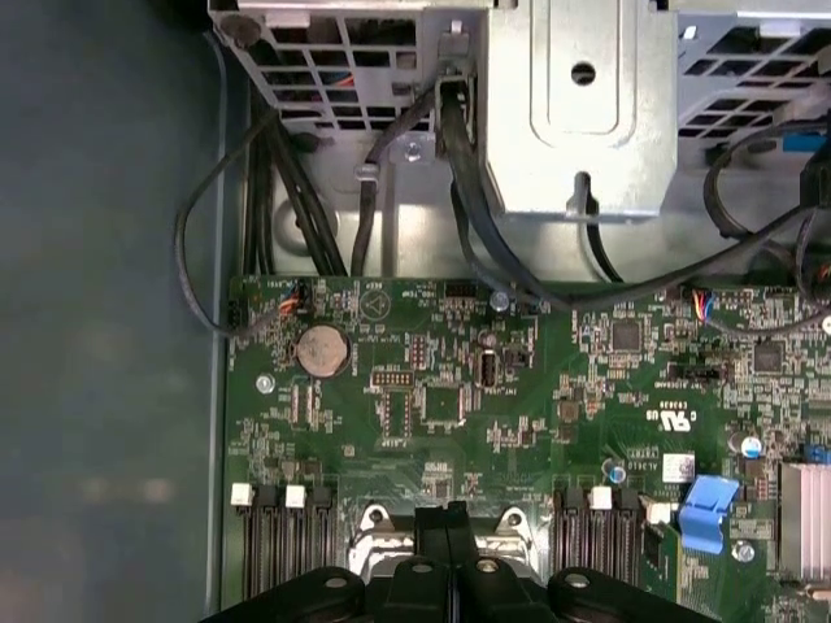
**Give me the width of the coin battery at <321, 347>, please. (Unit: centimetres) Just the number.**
2.0

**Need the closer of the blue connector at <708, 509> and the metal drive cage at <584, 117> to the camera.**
metal drive cage

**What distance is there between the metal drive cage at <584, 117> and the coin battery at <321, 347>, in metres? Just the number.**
0.126

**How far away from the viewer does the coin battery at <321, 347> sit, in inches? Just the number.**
8.0

